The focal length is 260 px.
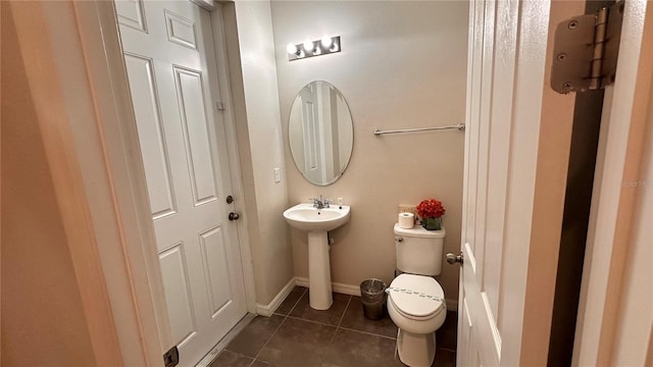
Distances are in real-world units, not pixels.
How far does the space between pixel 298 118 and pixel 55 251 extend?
1.84 meters

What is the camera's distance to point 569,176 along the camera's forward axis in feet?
1.25

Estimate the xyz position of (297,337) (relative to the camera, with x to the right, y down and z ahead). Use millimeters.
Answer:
(-202, 1073, 1815)

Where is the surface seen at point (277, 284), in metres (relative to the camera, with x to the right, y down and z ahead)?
(-0.41, 0.84, 2.18)

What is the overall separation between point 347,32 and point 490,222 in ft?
5.85

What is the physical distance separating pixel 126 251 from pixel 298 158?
1.75 metres

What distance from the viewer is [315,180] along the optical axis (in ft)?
7.26

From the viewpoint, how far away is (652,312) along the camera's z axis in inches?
10.1

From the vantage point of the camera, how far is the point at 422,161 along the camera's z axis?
6.18ft

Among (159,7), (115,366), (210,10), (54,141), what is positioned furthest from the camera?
(210,10)

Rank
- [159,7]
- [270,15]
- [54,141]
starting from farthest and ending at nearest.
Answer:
[270,15], [159,7], [54,141]

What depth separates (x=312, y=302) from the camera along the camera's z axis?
2.14 meters

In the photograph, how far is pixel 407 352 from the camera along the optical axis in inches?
61.6

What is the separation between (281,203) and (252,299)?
2.57 ft

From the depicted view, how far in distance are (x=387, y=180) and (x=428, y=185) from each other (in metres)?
0.29

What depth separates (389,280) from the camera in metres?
2.15

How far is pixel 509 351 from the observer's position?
1.57 ft

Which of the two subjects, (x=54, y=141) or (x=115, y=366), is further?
(x=115, y=366)

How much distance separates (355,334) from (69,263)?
1754 millimetres

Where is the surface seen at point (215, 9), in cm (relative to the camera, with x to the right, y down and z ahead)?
(-71, -112, 169)

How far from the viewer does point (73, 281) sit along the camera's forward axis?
50cm

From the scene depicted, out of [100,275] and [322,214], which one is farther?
[322,214]
